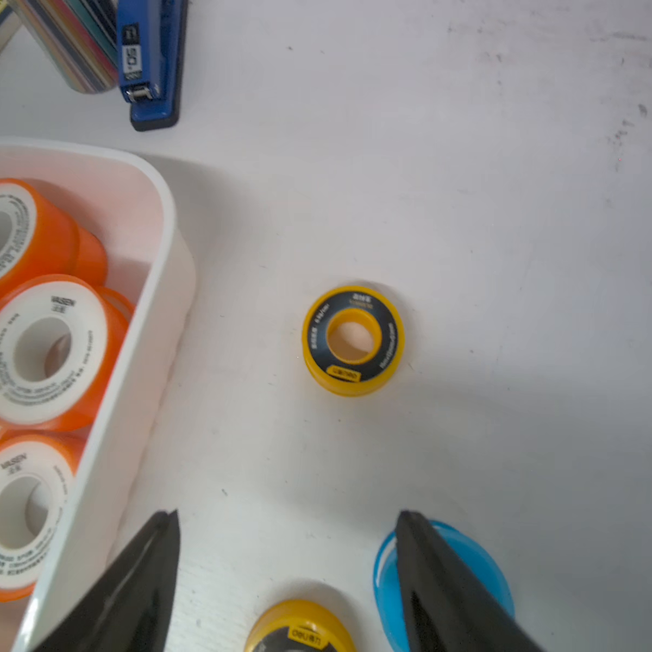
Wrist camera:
Input: If the picture were rotated 270 degrees clockwise, would the sealing tape spool near x=6, y=238 appear above or below the blue stapler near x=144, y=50?
Output: below
Input: Cropping away the lower part of the picture bit by bit, which of the blue stapler or the orange spool near x=50, y=338 is the last to remain?
Output: the blue stapler
Input: If you cropped inward from the left edge of this photo, which would be cut off first, the blue stapler or the sealing tape spool near x=6, y=238?
Output: the sealing tape spool
Input: Scanning this photo from top to bottom, which of the blue stapler or the sealing tape spool near x=6, y=238 do you reach last?
Output: the sealing tape spool
